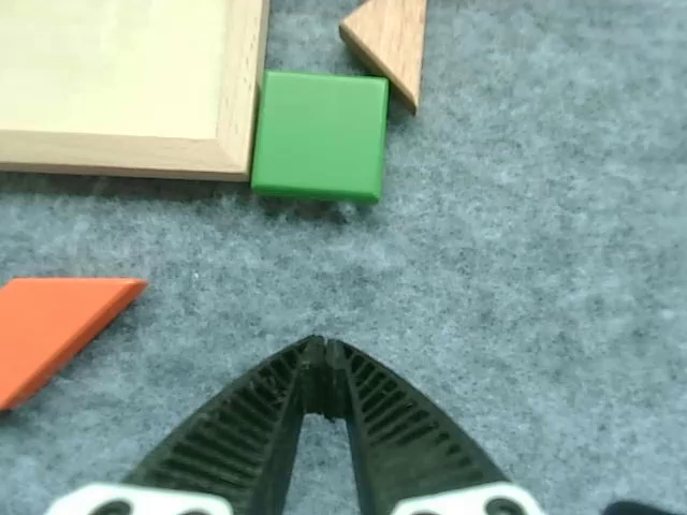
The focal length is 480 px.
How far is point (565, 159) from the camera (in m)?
0.143
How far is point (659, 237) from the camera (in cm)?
13.9
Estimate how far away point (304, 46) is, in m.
0.149
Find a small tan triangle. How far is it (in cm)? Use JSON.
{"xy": [382, 31], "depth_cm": 13.8}
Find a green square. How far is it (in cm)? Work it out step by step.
Position in the image: (320, 134)
Edges: (257, 132), (383, 140)
Size in the image = √((383 − 257)² + (140 − 132)²) = 126 px
True size ≈ 3.5 cm
Distance from the camera = focal length × true size ÷ size in the image = 480 × 3.5 ÷ 126 = 13.3 cm
